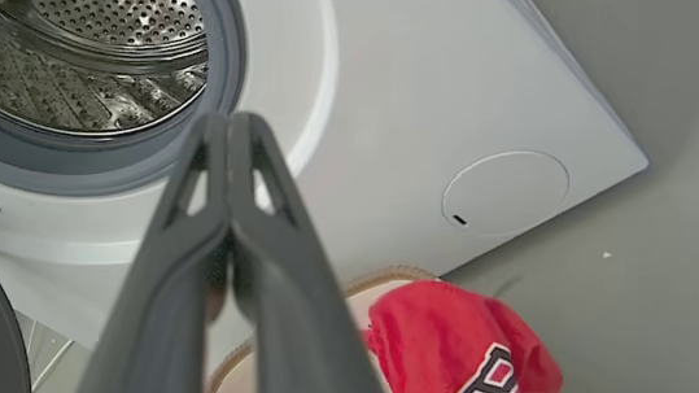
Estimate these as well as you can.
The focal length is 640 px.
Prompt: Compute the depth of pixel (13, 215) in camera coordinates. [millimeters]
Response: 620 millimeters.

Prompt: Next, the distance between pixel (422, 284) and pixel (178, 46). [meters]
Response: 0.590 meters.

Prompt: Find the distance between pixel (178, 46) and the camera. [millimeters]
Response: 911 millimeters.

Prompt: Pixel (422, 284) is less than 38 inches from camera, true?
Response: Yep.

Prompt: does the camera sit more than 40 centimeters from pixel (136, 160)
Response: Yep.

